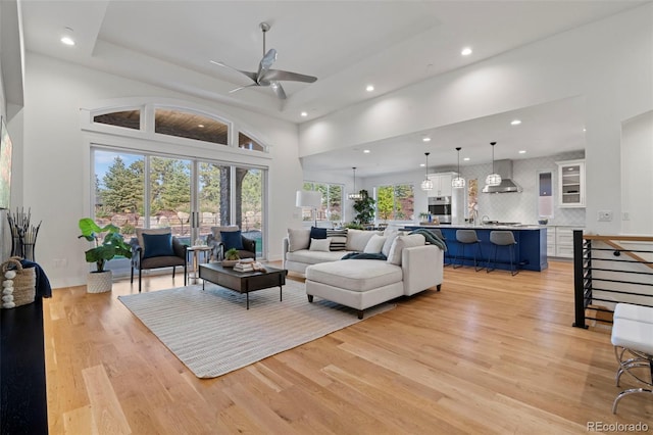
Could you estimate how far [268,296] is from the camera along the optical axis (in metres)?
4.22

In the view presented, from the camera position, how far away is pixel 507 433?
1624mm

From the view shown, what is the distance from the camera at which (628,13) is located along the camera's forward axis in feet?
11.7

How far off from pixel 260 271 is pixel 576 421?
3.13m

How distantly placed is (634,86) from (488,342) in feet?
11.2

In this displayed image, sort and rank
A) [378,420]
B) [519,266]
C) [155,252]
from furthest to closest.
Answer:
[519,266] → [155,252] → [378,420]

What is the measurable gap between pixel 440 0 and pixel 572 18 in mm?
1694

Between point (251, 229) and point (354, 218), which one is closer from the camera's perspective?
point (251, 229)

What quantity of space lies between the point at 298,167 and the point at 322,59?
3.10 m

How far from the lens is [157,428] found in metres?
1.66

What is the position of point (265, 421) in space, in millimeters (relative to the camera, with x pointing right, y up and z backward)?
(-339, -1135, -1731)

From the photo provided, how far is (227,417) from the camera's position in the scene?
5.78 feet

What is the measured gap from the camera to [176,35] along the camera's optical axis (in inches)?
184

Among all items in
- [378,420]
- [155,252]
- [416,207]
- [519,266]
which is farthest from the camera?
[416,207]

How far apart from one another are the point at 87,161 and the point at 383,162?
6.81m

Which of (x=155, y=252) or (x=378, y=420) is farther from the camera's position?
(x=155, y=252)

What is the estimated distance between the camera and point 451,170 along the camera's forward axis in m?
9.60

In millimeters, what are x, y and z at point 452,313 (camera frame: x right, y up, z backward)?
(1435, -1098, -3535)

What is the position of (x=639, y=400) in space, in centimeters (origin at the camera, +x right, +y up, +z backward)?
(191, -112, -190)

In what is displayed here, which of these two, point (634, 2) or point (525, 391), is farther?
point (634, 2)

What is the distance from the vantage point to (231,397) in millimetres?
1949

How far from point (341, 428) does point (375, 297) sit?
6.21 feet

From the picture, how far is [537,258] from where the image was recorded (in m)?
6.07
